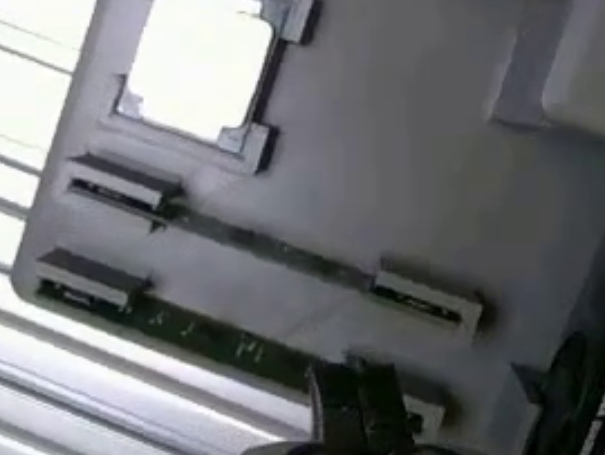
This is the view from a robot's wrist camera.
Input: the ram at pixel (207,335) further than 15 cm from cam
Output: yes
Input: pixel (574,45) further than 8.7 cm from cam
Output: yes
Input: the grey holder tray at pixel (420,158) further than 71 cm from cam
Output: no
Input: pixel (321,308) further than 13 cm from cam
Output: yes
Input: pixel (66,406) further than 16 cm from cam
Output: yes
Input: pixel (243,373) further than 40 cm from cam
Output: no
